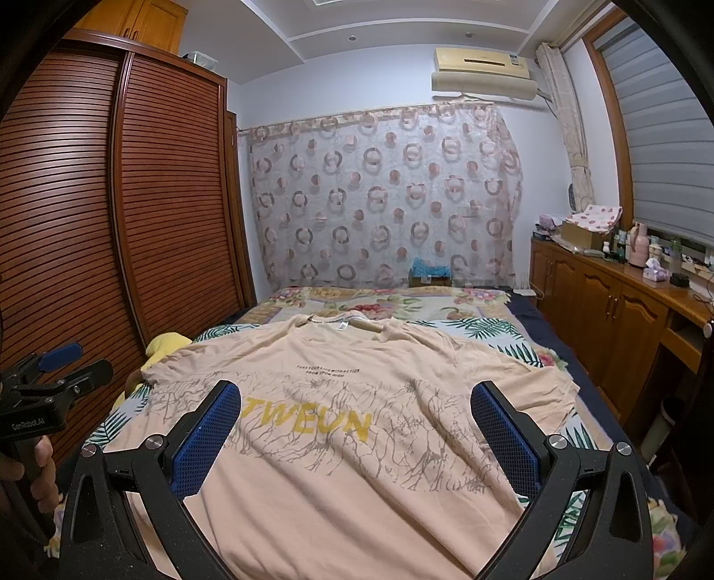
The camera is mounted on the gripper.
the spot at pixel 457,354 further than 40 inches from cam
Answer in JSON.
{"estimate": false}
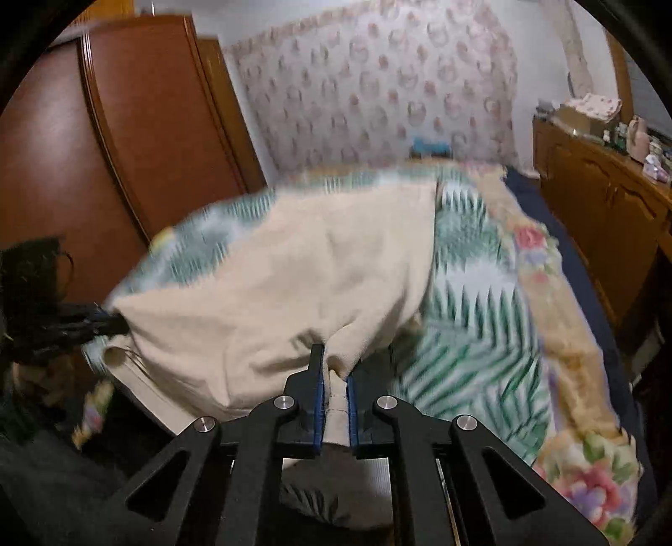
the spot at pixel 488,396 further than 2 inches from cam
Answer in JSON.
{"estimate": true}
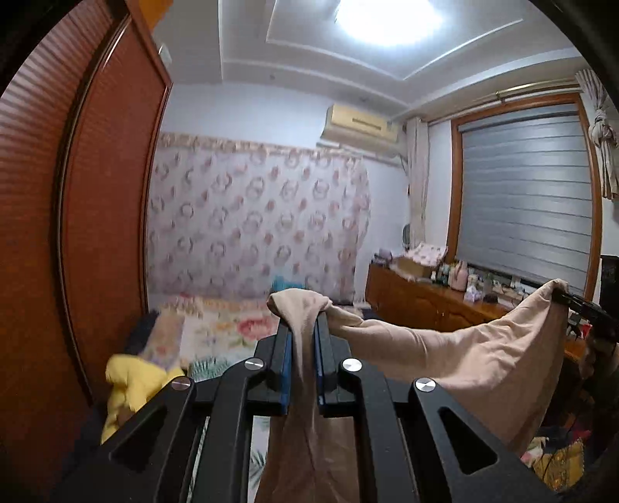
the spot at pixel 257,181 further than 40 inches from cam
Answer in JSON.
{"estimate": true}
